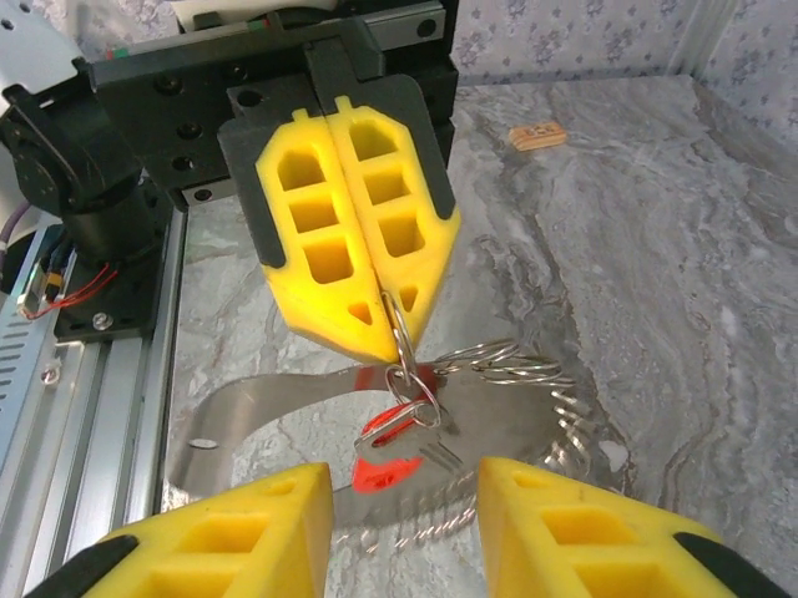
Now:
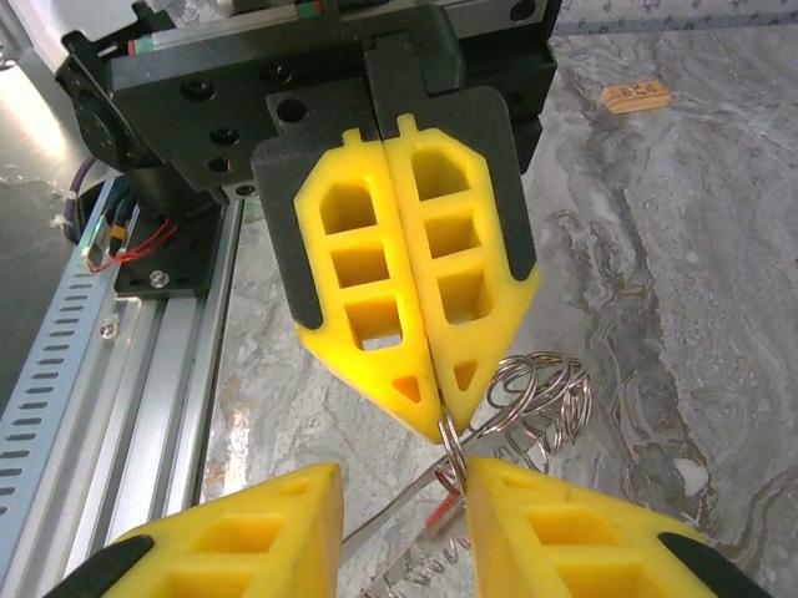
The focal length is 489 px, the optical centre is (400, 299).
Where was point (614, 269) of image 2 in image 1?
[532, 283]
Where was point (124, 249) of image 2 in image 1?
[62, 295]
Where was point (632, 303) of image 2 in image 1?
[551, 311]
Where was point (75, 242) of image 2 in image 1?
[7, 292]
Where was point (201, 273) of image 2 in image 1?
[145, 314]
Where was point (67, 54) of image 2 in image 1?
[8, 105]
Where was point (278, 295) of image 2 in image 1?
[226, 328]
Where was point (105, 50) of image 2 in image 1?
[45, 102]
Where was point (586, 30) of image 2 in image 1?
[491, 81]
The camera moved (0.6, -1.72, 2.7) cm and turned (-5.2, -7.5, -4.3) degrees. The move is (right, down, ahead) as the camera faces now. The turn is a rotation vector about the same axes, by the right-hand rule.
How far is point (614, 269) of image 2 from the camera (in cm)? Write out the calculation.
Match in image 1: (532, 283)
Lens distortion: small
Without the rotation = (532, 283) rotated by (5.2, 7.5, 4.3) degrees = (607, 250)
Shift in y = 250 - 269 = -19 px
Pixels from centre = 250 - 299 = -49 px
Depth = (focal length * move down - pixels from centre * move ahead) / shift = (489 * (-1.72) - (-49) * 2.7) / (-19) = (-841.08 - (-132.3)) / (-19) = -708.78 / (-19) = 37.3 cm
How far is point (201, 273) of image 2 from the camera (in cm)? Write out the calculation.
Match in image 1: (145, 314)
Lens distortion: small
Without the rotation = (145, 314) rotated by (5.2, 7.5, 4.3) degrees = (222, 254)
Shift in x = 222 - 201 = 21 px
Pixels from centre = 222 - 400 = -178 px
Depth = (focal length * move right - pixels from centre * move ahead) / shift = (489 * 0.6 - (-178) * 2.7) / 21 = (293.4 - (-480.6)) / 21 = 774 / 21 = 36.9 cm
